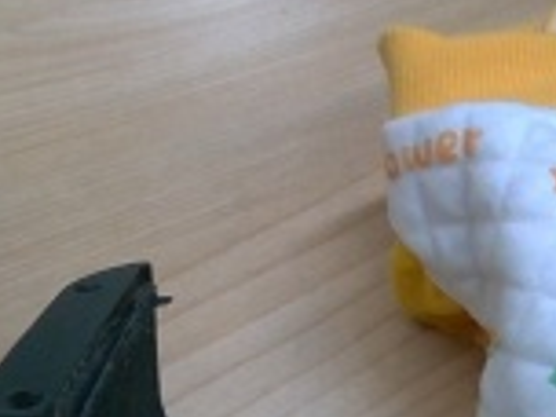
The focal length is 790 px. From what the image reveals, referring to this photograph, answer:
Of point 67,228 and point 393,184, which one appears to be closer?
point 393,184

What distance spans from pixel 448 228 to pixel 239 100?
0.10m

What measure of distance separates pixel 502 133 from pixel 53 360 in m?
0.10

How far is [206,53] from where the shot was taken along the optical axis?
250 millimetres

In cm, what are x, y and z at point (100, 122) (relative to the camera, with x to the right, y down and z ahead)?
(-5.0, -2.4, 22.9)

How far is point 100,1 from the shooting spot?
0.26 metres

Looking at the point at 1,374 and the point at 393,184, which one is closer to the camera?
the point at 1,374

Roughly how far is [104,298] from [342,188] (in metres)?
0.14

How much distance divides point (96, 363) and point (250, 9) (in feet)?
0.67

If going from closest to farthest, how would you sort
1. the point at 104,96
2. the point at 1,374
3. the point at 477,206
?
the point at 1,374, the point at 477,206, the point at 104,96

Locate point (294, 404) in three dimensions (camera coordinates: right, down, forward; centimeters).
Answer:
(0.4, 4.6, 18.2)

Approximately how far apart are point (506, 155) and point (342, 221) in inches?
2.96

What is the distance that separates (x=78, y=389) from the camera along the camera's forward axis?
74 mm

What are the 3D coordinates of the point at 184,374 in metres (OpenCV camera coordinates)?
(-0.022, 0.039, 0.184)

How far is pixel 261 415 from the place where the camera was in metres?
0.18

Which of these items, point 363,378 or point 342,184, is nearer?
point 363,378

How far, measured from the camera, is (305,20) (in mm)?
265

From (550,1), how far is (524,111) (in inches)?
6.03

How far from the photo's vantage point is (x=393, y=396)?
18.6cm

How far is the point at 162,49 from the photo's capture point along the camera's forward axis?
0.25m

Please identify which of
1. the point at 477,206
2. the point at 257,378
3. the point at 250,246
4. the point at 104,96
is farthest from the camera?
the point at 104,96

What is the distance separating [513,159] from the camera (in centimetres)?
14.7

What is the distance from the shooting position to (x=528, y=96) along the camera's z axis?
0.16 m
